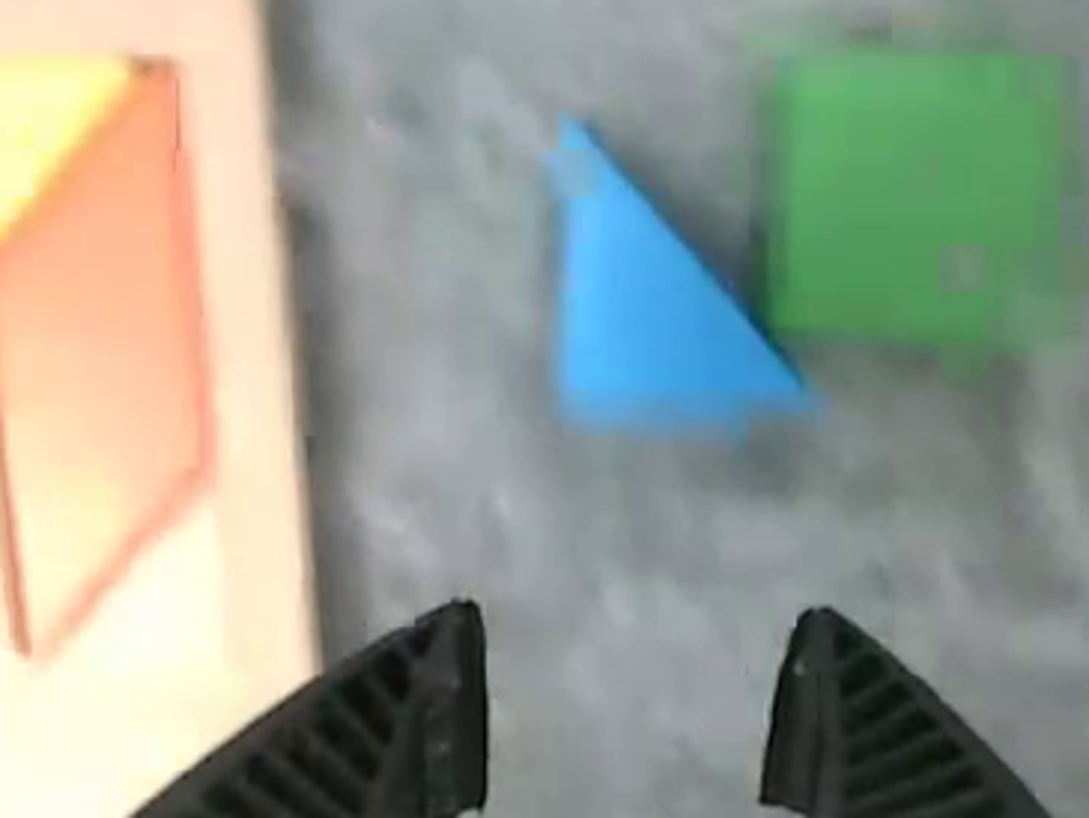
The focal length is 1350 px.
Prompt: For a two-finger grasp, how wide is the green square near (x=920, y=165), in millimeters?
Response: ~37 mm

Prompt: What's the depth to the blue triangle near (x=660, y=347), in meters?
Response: ~0.176 m

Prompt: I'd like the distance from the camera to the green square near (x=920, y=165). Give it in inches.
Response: ~6.7 in

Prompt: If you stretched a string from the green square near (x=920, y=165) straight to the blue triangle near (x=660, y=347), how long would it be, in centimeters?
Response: ~4.0 cm

